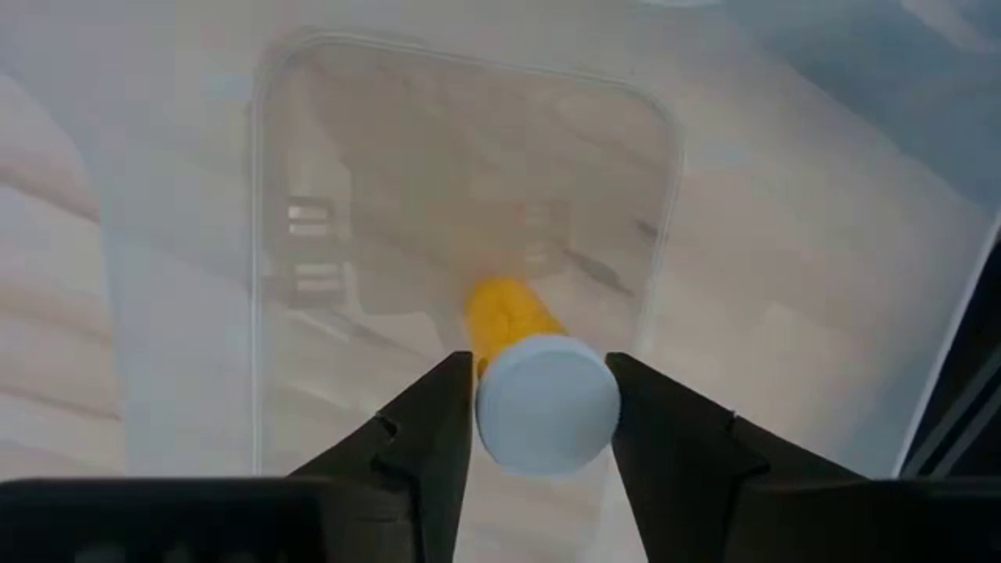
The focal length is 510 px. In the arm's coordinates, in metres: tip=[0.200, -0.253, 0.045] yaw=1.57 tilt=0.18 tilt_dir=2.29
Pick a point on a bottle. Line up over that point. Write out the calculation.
Bottle: pixel (532, 376)
Spot straight below the gripper: (545, 371)
Offset right in the image ≈ -0.007 m
Offset up in the image ≈ 0.007 m
Image right, in the arm's axes = (cos(yaw), sin(yaw)) = (cos(1.57), sin(1.57)) = (0.001, 1.000)
Image up, in the arm's axes = (-sin(yaw), cos(yaw)) = (-1.000, 0.001)
Move = offset right · image right + offset up · image up = -0.007 · (0.001, 1.000) + 0.007 · (-1.000, 0.001) = (-0.007, -0.007) m
Goal = tip + move = (0.200, -0.253) + (-0.007, -0.007) = (0.193, -0.260) m
Distance to move = √((-0.007)² + (-0.007)²) = 0.010 m
Lined up before the move (within 0.02 m)? 0.010 < 0.02, so yes
